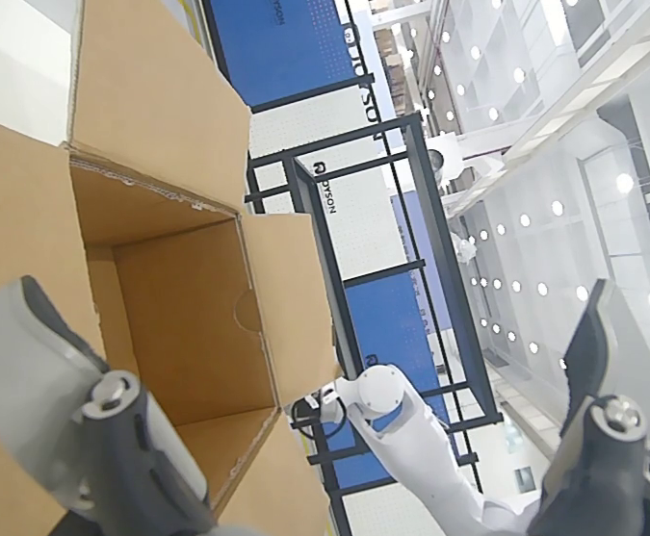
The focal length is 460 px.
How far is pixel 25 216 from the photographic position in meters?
0.198

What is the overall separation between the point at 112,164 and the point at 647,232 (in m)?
5.732

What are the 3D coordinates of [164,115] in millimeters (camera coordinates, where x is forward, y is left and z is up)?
(329, 112, 106)

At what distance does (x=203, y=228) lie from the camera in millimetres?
540

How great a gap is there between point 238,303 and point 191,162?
20.0 cm

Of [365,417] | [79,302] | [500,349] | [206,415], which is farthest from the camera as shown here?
[500,349]

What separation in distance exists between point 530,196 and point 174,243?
20.856 feet

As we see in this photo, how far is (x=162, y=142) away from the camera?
0.330 metres

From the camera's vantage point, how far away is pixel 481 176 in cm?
605.9

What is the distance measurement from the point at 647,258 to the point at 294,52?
4.248m

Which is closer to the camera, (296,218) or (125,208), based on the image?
(125,208)

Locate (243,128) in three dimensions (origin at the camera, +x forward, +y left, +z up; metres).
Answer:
(0.505, 0.088, 0.151)

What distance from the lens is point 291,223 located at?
601 millimetres

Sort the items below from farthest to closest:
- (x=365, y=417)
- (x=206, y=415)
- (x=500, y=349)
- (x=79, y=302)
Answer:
(x=500, y=349) > (x=365, y=417) > (x=206, y=415) > (x=79, y=302)

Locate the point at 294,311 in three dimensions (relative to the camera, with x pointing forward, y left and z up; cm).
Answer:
(58.1, 3.8, -5.4)

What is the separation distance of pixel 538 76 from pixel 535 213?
1.805 meters

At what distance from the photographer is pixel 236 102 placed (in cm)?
47.8

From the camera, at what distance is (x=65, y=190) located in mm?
228

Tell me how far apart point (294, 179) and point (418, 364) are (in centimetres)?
249.5

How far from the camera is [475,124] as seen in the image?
5.937m

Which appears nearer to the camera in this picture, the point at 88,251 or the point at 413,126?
the point at 88,251

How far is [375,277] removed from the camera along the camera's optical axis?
3.383 metres

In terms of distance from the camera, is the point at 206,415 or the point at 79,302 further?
the point at 206,415
